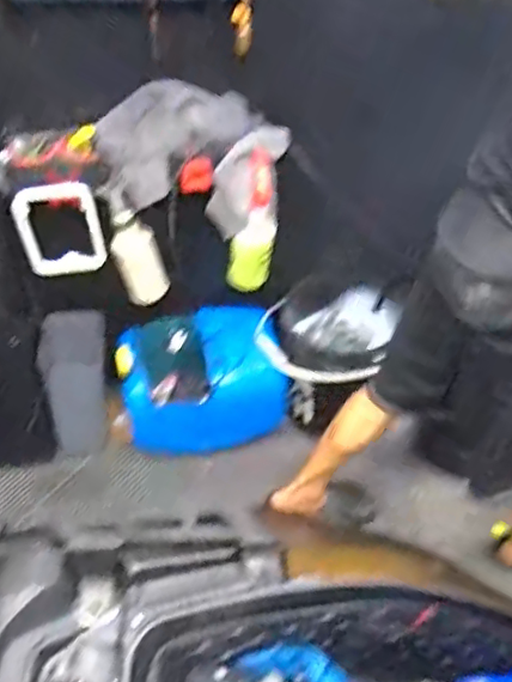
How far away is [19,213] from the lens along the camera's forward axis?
54.36 inches

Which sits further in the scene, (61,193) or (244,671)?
(61,193)

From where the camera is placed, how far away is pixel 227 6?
1.28m

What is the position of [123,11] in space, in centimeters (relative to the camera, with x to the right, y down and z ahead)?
(-24.7, -60.0, 125.2)

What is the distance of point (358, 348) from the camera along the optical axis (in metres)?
1.83

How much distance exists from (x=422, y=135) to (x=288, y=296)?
1.626 feet

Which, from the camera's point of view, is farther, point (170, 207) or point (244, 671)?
point (170, 207)

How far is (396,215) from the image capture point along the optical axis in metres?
1.70

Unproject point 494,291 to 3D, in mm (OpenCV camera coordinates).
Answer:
(341, -68, 1005)

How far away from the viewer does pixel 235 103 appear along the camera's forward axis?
1403 millimetres

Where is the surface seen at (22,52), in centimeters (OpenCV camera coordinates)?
(-43.8, -53.3, 124.6)

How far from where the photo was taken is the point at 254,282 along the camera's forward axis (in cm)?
155.2

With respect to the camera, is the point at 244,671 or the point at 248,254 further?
the point at 248,254

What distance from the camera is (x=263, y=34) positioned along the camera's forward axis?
133.5 centimetres

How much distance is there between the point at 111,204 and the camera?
138.5 centimetres

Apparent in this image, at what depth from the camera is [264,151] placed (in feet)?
4.35

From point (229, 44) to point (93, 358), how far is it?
0.81m

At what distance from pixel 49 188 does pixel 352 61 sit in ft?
2.23

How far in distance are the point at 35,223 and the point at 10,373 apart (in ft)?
1.40

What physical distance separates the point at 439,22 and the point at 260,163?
0.48 m

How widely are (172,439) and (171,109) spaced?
835 mm
